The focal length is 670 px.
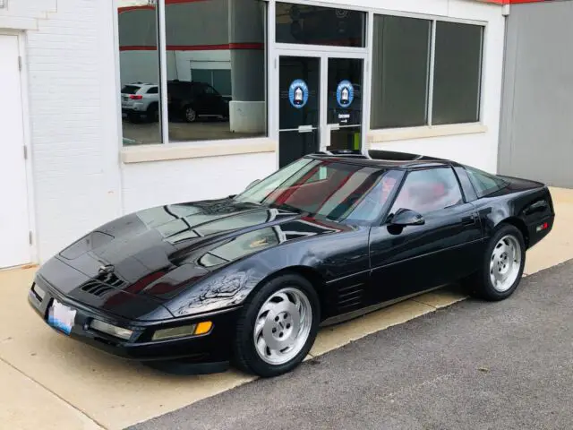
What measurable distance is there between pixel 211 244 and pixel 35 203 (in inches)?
121

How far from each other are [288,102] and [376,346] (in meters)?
5.14

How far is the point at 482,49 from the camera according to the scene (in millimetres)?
12547

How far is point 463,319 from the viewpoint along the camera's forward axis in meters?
5.54

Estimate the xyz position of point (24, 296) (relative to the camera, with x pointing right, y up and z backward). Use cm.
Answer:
(-232, -72, -593)

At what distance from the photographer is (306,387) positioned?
4.21m

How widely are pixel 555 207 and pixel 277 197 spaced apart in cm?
663

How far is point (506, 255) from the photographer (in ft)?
20.0

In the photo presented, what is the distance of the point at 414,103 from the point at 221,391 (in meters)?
8.33

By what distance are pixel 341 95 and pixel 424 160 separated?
4586 millimetres

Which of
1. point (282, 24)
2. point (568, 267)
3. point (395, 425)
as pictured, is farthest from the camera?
point (282, 24)

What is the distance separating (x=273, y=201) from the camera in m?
5.51

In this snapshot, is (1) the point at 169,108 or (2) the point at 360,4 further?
(2) the point at 360,4

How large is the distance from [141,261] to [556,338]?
318 centimetres

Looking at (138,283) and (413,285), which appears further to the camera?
(413,285)

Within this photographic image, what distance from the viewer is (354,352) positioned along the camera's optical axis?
480 centimetres

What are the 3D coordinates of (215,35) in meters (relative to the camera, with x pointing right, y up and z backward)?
(-0.90, 2.26, -8.42)

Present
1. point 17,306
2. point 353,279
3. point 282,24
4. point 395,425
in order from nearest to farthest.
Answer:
point 395,425
point 353,279
point 17,306
point 282,24

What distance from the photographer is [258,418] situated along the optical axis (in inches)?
150

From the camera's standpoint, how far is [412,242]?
5.10 metres

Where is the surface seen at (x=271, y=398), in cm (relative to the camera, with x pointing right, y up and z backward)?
(-9, -111, -406)

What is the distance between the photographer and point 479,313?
225 inches

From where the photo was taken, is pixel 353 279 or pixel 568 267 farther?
pixel 568 267
